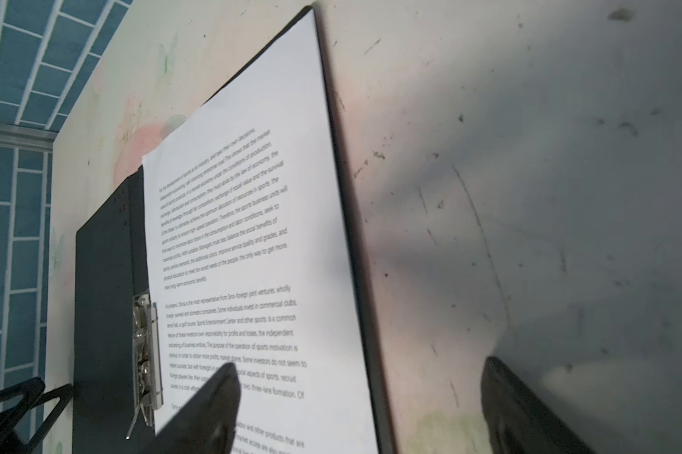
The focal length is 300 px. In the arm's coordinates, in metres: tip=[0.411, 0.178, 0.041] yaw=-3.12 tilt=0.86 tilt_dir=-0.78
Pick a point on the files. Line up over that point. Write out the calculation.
Files: at (252, 199)
Where the gripper would land: (396, 349)
Offset right in the image: about -0.092 m
Offset up in the image: about 0.060 m
Image right, in the arm's axes = (cos(yaw), sin(yaw)) = (cos(-3.12), sin(-3.12)) = (-1.000, -0.022)
Image up, in the arm's axes = (-sin(yaw), cos(yaw)) = (0.022, -1.000)
Move = offset right * image right + offset up * image up = -0.092 * (-1.000, -0.022) + 0.060 * (0.022, -1.000) = (0.093, -0.058) m
Goal = tip + move = (0.411, 0.178) + (0.093, -0.058) = (0.504, 0.120) m
Length of the move = sqrt(0.093^2 + (-0.058)^2) = 0.110 m
Lined up already (within 0.02 m)? 0.110 >= 0.02, so no
